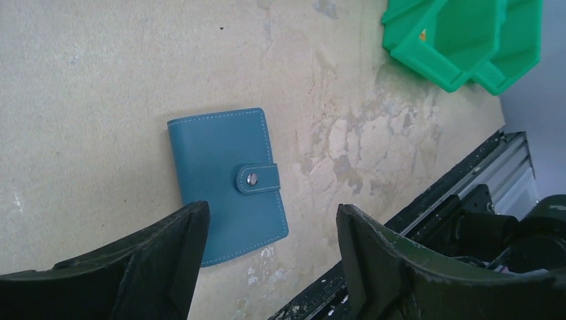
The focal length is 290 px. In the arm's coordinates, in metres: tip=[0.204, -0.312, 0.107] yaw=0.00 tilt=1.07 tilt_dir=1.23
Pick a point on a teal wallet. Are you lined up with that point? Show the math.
Teal wallet: pixel (221, 146)
Spot straight below the gripper: (225, 206)
Gap right in the image ≈ -0.006 m
Gap up in the image ≈ 0.042 m
Image right, in the arm's axes = (cos(yaw), sin(yaw)) = (cos(0.00), sin(0.00)) = (1.000, 0.000)
Image up, in the arm's axes = (-sin(yaw), cos(yaw)) = (0.000, 1.000)
Move = gap right * image right + gap up * image up = -0.006 * (1.000, 0.000) + 0.042 * (0.000, 1.000) = (-0.006, 0.042) m
Target = tip + move = (0.204, -0.312) + (-0.006, 0.042) = (0.198, -0.270) m
Distance to move = sqrt((-0.006)^2 + 0.042^2) = 0.042 m
Lined up (within 0.02 m)? 0.042 >= 0.02, so no
